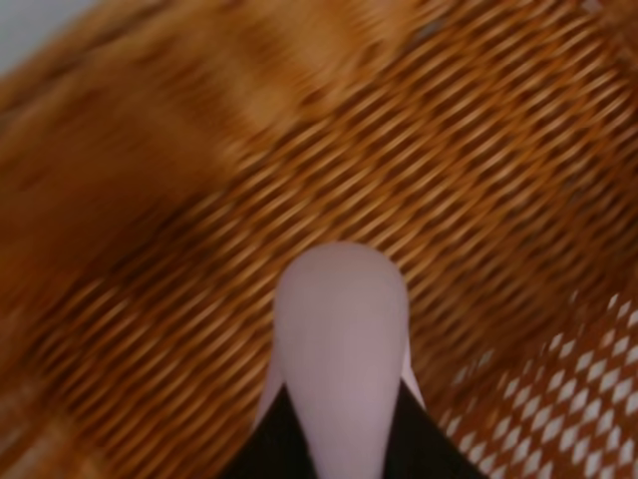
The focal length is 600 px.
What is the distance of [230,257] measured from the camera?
256mm

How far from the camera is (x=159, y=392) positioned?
0.860 ft

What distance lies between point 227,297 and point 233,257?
0.68 inches

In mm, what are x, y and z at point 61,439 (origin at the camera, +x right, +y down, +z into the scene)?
(-110, 87, 262)

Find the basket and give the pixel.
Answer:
[469,150]

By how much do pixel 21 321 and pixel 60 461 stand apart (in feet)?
0.205

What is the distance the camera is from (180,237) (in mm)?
254

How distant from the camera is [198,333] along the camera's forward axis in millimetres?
259

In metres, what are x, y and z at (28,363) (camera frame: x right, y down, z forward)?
(-0.121, 0.053, 0.257)

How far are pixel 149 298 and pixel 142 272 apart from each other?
0.011 metres

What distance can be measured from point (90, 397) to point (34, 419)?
2.4 centimetres

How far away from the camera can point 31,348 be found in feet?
0.838

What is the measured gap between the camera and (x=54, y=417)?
0.858 feet

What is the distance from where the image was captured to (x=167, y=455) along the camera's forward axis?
0.872 feet

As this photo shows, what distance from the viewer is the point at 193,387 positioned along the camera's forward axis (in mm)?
263

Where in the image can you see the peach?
(341,349)
